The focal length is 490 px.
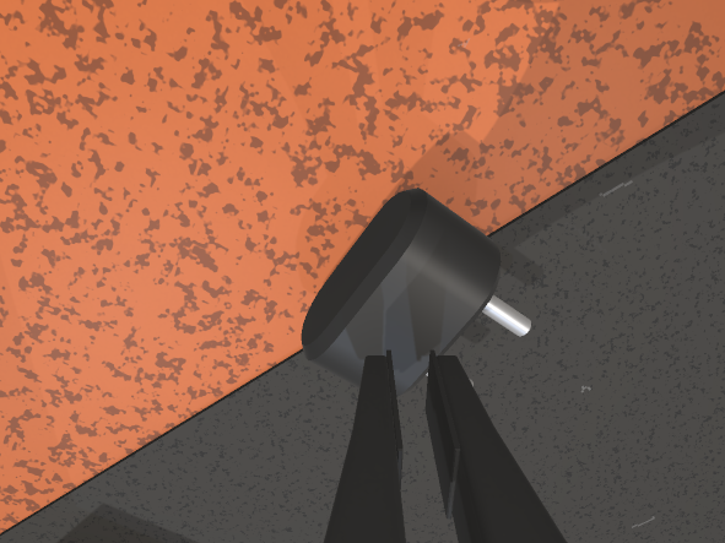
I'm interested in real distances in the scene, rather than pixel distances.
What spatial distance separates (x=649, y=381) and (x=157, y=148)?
134 millimetres

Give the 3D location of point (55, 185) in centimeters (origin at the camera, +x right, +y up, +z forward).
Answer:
(-6.4, 1.8, 10.1)

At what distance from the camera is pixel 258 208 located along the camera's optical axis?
0.349 feet

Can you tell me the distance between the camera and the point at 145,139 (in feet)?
0.32

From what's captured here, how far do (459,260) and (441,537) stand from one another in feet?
0.34

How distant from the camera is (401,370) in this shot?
9.4 cm

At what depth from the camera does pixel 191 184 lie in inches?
4.05

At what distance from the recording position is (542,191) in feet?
0.36

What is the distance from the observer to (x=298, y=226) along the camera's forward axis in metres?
0.11

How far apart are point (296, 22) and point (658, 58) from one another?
2.88 inches

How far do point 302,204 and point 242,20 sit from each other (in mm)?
37

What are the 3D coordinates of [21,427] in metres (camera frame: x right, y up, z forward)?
(-0.087, -0.039, 0.124)

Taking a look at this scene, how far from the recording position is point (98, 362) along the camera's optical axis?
118 mm

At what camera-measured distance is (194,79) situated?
0.10 metres
